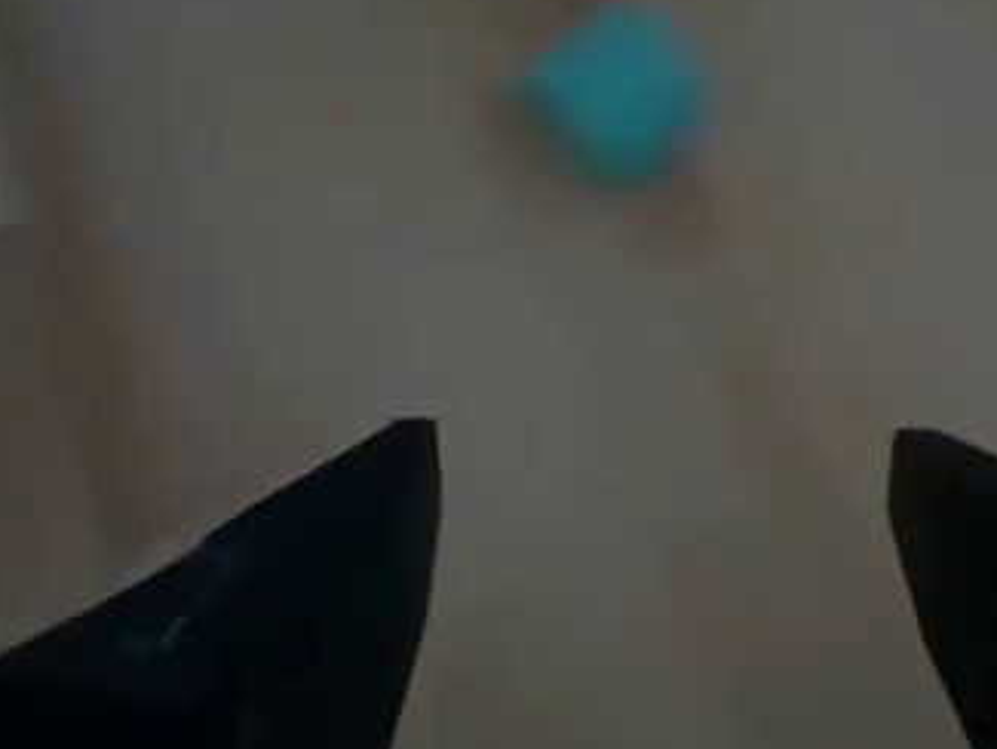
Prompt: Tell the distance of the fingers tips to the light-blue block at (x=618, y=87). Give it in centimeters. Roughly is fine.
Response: 13

